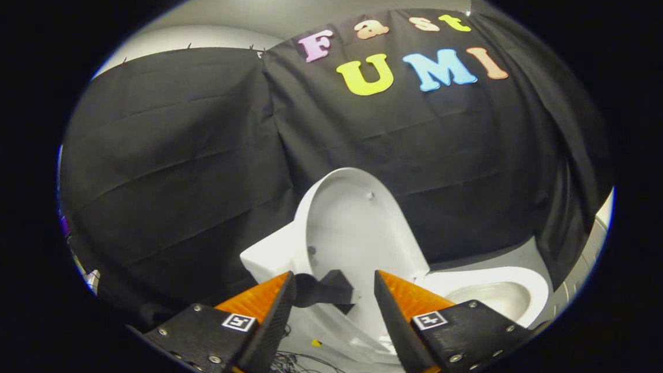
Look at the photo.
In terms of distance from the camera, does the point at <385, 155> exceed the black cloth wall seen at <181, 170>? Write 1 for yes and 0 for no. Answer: 1
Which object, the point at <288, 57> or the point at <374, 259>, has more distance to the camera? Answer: The point at <288, 57> sits farther back.
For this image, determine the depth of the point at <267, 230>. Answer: It's roughly 95.1 centimetres from the lens.
